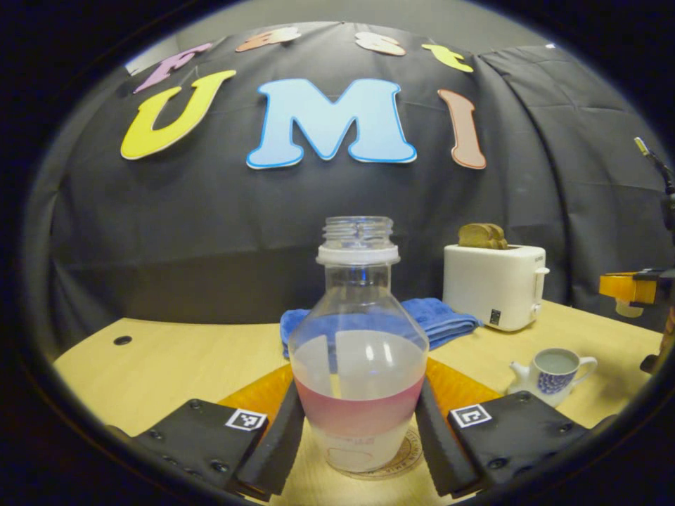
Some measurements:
the spot at (494, 194) distance to camera	51.0 centimetres
the spot at (521, 231) camera depth	52.2 centimetres
the spot at (495, 384) depth (from camera)	18.9 centimetres
distance between the spot at (521, 231) and the spot at (494, 194)	16.7 centimetres
closest to lens, the spot at (529, 322) or the spot at (174, 329)	The spot at (529, 322)
sensor-to-spot at (441, 266) distance	49.4 centimetres
camera-to-spot at (208, 346) distance	36.7 centimetres
